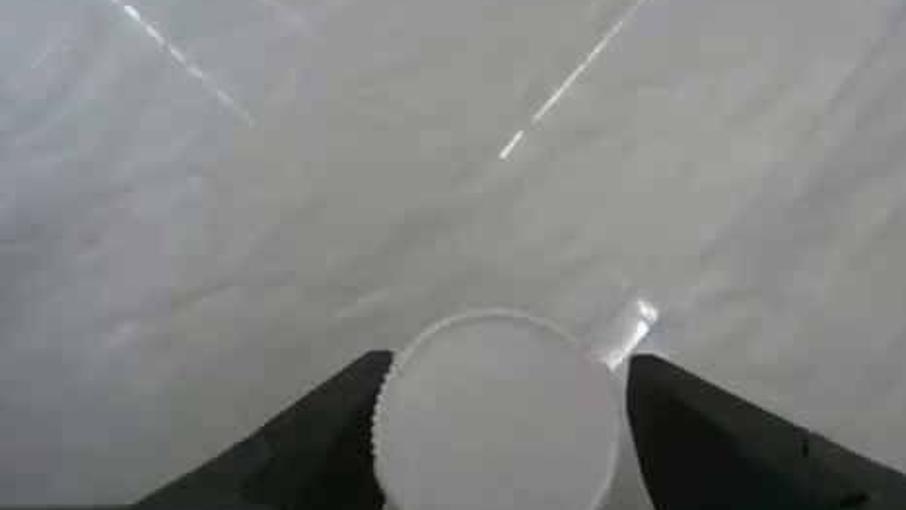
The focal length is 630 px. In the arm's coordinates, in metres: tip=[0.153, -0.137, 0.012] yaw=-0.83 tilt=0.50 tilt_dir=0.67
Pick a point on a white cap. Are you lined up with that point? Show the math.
White cap: pixel (496, 433)
Going straight down, the gripper lands at: (514, 378)
Offset right in the picture ≈ -0.006 m
Offset up in the picture ≈ -0.005 m
Picture right, in the arm's axes = (cos(yaw), sin(yaw)) = (cos(-0.83), sin(-0.83)) = (0.675, -0.738)
Picture up, in the arm's axes = (-sin(yaw), cos(yaw)) = (0.738, 0.675)
Move = offset right × picture right + offset up × picture up = -0.006 × (0.675, -0.738) + (-0.005) × (0.738, 0.675) = (-0.008, 0.001) m
Target = tip + move = (0.153, -0.137) + (-0.008, 0.001) = (0.145, -0.136) m
Distance to move = √((-0.008)² + 0.001²) = 0.008 m
Lined up (within 0.02 m)? 0.008 < 0.02, so yes
